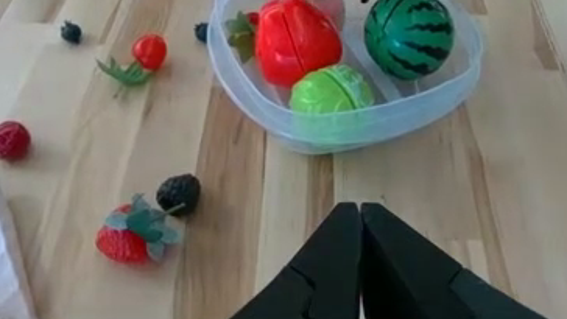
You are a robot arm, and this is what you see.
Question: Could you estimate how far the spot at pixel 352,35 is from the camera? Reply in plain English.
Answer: It's roughly 396 millimeters from the lens.

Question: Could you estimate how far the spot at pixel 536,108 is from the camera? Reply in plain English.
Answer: 352 millimeters or so.

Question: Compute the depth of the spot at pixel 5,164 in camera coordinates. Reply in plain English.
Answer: The spot at pixel 5,164 sits about 335 millimeters away.

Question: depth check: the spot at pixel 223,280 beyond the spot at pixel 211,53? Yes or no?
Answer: No

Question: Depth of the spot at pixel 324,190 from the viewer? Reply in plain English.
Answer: Its depth is about 317 millimeters.

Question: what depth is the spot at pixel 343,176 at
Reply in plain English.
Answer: That's 322 millimeters.

